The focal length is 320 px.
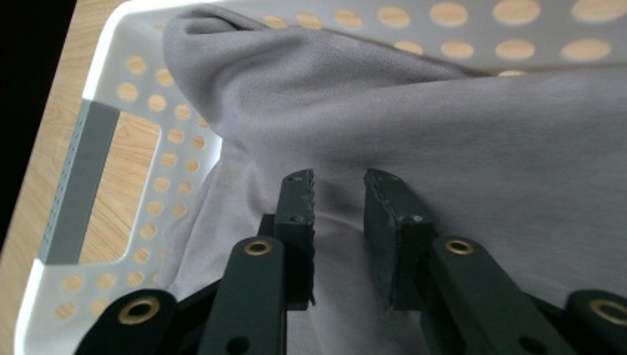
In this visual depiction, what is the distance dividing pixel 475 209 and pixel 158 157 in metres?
0.156

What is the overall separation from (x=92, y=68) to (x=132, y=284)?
0.116 metres

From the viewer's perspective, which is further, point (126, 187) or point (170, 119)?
point (126, 187)

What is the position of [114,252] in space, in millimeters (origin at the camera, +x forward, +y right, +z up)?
(255, -159, -60)

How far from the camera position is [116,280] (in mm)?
174

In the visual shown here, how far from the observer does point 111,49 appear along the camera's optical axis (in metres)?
0.146

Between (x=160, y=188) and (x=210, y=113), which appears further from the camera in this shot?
(x=160, y=188)

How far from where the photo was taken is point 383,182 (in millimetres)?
94

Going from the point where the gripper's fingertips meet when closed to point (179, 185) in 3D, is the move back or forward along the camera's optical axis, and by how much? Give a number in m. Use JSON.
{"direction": "forward", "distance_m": 0.077}

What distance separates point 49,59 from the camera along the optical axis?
45.0 centimetres

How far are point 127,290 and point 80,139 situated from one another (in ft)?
0.288

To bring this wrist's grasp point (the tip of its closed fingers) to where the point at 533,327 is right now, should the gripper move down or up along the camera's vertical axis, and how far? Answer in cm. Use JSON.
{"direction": "down", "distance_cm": 1.7}

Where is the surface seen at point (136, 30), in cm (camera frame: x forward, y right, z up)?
(14.9, -8.2, 6.8)

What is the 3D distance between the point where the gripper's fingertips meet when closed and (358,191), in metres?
0.008

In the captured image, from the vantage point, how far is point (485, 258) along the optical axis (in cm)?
6.6

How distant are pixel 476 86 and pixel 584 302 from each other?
0.235 feet

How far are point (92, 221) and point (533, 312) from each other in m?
0.328

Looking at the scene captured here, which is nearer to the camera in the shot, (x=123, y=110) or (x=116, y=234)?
(x=123, y=110)

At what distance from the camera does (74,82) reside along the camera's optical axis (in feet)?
1.160

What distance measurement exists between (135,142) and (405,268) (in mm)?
257

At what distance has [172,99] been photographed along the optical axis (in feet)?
0.568

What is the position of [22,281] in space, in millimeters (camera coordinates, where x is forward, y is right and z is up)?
(347, -315, -114)

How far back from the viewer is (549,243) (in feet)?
0.282

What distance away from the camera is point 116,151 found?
0.278 meters

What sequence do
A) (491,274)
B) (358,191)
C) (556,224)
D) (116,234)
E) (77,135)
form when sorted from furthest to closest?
(116,234) → (77,135) → (358,191) → (556,224) → (491,274)

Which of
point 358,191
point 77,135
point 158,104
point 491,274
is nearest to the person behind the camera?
point 491,274

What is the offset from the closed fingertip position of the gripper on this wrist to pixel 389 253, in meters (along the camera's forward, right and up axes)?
(-0.034, 0.010, -0.012)
